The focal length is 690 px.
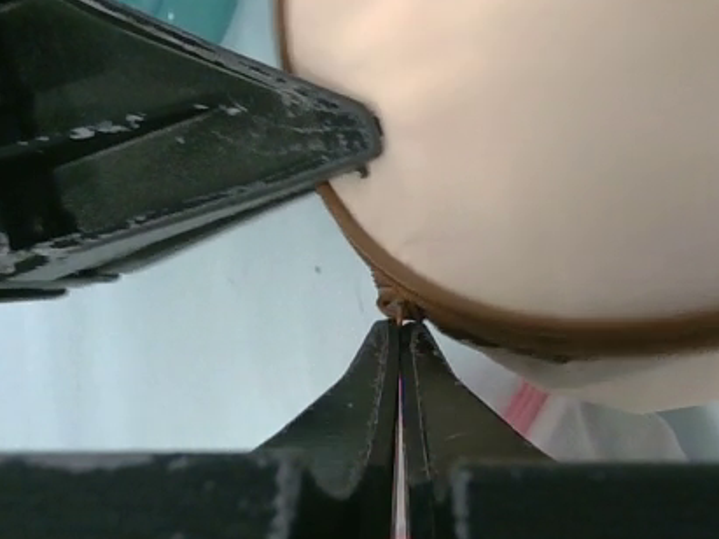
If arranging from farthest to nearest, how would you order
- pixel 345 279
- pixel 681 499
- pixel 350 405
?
pixel 345 279 → pixel 350 405 → pixel 681 499

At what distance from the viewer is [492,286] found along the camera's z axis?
14.4 cm

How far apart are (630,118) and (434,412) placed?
80mm

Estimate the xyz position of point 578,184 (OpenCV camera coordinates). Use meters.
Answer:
(0.046, -0.018, 0.141)

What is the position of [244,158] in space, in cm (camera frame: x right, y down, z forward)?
(-2.7, -2.6, 16.3)

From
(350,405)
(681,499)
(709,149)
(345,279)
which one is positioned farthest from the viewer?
(345,279)

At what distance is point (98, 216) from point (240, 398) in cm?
28.2

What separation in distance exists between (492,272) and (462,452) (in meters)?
0.07

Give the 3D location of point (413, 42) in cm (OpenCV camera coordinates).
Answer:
(1.3, -5.6, 16.8)

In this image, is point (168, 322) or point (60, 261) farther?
point (168, 322)

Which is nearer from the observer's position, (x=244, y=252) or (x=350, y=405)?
(x=350, y=405)

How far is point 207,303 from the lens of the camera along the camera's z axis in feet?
1.48

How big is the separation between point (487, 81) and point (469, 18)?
1.8 cm

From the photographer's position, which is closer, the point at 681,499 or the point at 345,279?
the point at 681,499

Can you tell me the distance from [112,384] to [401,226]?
41.1 centimetres

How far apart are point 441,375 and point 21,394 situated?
1.888 ft

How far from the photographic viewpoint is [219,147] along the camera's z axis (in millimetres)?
163

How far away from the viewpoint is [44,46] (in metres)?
0.16

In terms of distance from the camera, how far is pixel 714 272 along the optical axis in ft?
0.43

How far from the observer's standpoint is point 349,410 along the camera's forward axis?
0.316 ft

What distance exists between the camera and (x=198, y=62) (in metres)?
0.16

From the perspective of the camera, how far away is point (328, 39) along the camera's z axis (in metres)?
0.18

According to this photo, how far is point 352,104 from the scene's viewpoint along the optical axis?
162 millimetres
